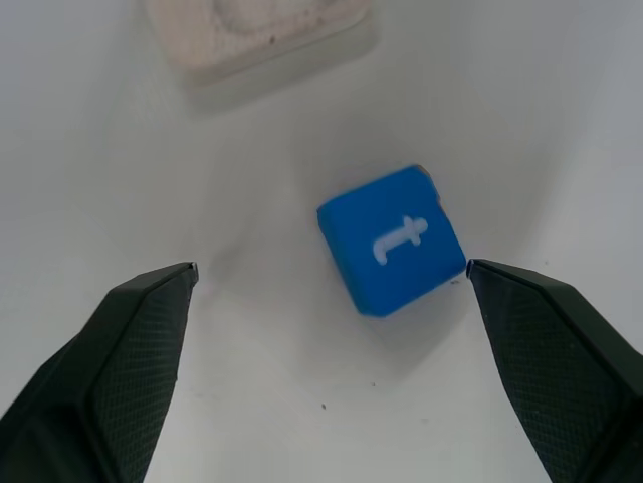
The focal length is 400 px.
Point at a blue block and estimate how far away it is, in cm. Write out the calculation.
Position in the image: (387, 230)
Opposite edges: (368, 186), (417, 297)
Span in pixels = √((417 - 368)² + (297 - 186)²) = 121 px
Actual span ≈ 3.4 cm
Depth = focal length × actual span / span in pixels = 400 × 3.4 / 121 = 11.2 cm
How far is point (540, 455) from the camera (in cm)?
7.2
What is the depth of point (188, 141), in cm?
12.2
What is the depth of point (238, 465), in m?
0.116
